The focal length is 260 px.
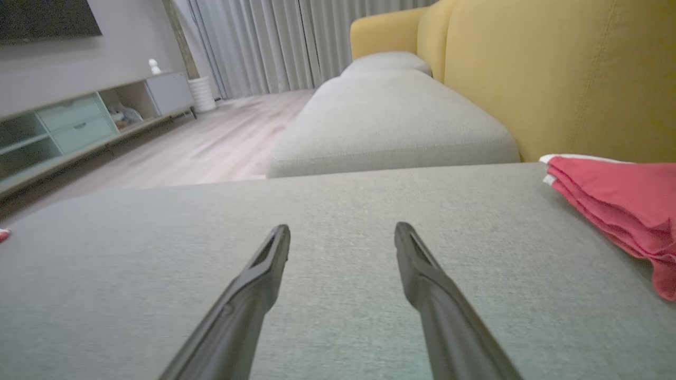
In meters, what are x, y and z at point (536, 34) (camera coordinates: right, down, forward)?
(0.393, -0.350, 0.496)

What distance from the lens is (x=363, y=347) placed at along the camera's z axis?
164mm

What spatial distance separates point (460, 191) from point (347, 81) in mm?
1049

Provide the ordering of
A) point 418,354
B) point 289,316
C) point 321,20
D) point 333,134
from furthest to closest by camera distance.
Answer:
point 321,20
point 333,134
point 289,316
point 418,354

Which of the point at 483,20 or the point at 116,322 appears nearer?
the point at 116,322

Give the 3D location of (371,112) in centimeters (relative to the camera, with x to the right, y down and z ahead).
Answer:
(8.7, -25.9, 68.0)

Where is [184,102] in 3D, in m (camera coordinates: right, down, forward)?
(-1.557, -1.105, 2.605)

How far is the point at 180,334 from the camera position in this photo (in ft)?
0.610

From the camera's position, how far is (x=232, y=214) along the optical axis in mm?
316

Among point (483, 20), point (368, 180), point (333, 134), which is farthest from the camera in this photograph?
point (483, 20)

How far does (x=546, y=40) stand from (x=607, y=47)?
0.127m

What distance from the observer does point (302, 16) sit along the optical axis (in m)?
3.058

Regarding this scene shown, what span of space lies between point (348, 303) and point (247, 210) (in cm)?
18.6

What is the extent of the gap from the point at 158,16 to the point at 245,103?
1216 millimetres

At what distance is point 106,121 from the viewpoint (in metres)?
1.893

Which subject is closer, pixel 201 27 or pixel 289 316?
pixel 289 316

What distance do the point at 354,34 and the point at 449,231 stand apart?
2.780m

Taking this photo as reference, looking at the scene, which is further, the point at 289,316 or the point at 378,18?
the point at 378,18

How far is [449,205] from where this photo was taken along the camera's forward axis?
0.275m

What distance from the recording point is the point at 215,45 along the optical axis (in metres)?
3.347

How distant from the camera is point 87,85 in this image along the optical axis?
6.742ft

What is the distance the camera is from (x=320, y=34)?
3136 mm

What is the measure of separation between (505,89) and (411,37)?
208.6 centimetres
